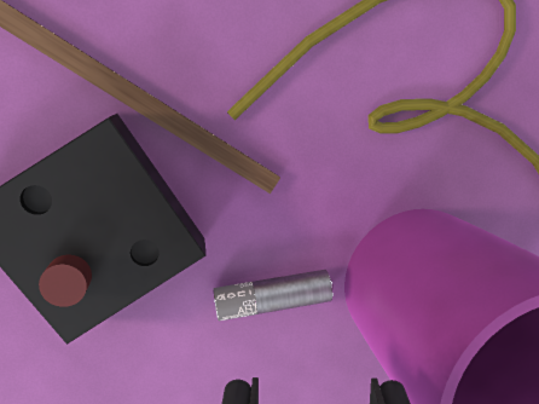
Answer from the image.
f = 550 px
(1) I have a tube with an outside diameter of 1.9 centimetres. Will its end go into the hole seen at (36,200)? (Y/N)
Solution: N.
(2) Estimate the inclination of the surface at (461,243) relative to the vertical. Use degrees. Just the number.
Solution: 1
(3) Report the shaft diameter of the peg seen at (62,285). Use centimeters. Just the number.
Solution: 1.6
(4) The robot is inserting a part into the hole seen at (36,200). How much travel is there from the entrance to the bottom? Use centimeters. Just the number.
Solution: 0.4
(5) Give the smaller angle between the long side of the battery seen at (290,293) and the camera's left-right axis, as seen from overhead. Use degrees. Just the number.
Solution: 7
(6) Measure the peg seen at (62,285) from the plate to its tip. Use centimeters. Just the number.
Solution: 1.1
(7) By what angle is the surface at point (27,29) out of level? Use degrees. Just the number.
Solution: 0
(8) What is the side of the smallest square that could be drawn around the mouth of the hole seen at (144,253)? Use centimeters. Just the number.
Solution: 1.0
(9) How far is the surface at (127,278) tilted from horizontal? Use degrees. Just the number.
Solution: 0
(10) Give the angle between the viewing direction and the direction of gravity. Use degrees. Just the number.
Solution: 15
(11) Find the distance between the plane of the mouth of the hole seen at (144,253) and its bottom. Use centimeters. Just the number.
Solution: 0.3
